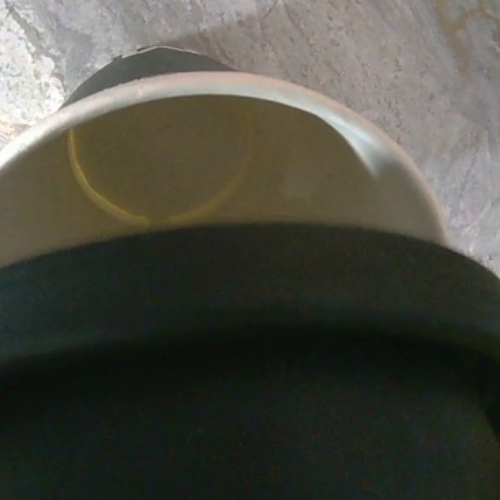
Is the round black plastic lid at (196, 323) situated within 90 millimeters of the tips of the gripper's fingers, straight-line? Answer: Yep
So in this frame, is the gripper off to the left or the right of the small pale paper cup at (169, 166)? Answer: right
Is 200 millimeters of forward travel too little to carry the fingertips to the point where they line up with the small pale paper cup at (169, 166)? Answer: Nope
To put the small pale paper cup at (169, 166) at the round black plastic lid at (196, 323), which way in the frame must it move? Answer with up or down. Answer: down
